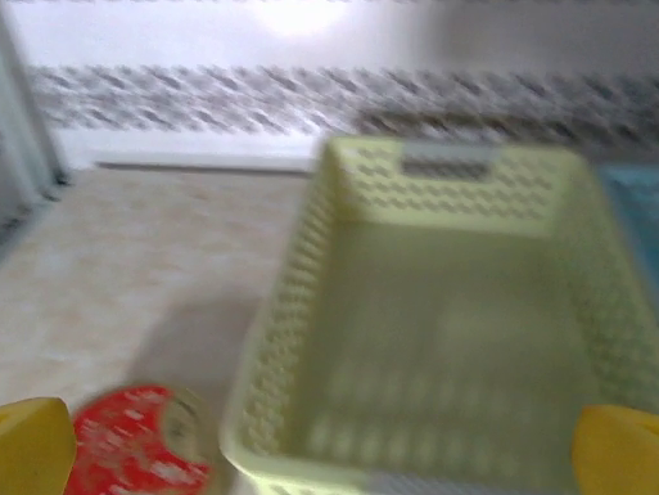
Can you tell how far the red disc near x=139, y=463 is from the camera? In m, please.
It's roughly 0.258 meters from the lens.
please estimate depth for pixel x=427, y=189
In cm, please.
Roughly 44.1 centimeters.
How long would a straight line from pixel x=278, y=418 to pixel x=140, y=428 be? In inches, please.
Straight line: 3.0 inches.
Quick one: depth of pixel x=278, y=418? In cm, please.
I'd estimate 28.2 centimeters.
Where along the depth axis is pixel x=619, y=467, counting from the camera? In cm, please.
8.2 centimeters or so.
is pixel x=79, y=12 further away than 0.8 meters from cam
No.
